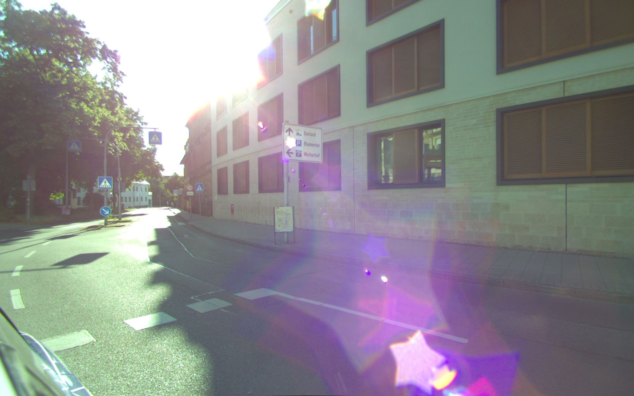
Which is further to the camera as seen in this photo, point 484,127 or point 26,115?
point 26,115

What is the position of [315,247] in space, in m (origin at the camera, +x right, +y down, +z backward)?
(0.11, 1.60, -10.67)

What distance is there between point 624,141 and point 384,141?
7.54m

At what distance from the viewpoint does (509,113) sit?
9.07m

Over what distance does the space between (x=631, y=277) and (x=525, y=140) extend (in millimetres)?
4032

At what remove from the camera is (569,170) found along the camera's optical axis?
26.5 feet

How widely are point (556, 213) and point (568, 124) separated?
213 cm

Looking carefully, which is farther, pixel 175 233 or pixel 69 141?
pixel 69 141

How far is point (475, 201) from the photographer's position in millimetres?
9487

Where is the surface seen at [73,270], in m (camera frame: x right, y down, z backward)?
(-5.60, 1.69, -7.74)

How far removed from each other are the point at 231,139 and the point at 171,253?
47.2 feet

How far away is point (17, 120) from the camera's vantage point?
21.7m

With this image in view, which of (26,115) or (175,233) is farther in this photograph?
(26,115)

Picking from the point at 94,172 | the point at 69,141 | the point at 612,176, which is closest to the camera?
the point at 612,176

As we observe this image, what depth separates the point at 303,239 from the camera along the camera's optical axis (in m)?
12.9

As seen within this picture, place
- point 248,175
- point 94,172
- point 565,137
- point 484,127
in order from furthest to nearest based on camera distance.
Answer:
point 94,172 > point 248,175 > point 484,127 > point 565,137

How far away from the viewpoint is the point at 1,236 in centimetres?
1638

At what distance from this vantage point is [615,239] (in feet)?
24.2

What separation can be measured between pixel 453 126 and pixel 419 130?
130 centimetres

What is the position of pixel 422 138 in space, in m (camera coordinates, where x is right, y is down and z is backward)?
(3.77, -1.93, -11.21)

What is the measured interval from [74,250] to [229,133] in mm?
14445

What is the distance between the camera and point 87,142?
89.9ft

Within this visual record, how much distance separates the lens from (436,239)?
10344mm
